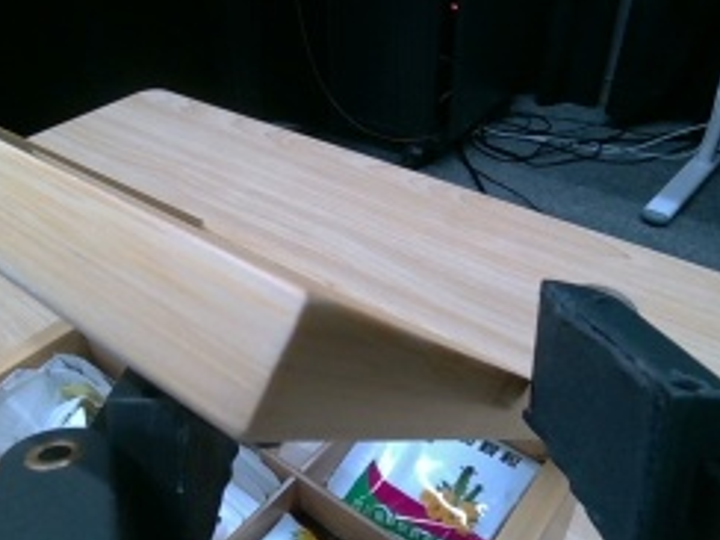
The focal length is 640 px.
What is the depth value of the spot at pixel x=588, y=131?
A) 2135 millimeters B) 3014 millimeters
A
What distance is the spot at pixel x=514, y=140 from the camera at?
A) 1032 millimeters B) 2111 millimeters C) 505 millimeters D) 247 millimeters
B
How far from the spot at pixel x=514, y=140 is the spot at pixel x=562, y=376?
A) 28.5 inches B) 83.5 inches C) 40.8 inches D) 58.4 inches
B
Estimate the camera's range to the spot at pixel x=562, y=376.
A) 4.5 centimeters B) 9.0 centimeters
B
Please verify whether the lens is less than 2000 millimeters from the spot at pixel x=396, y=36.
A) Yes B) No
A
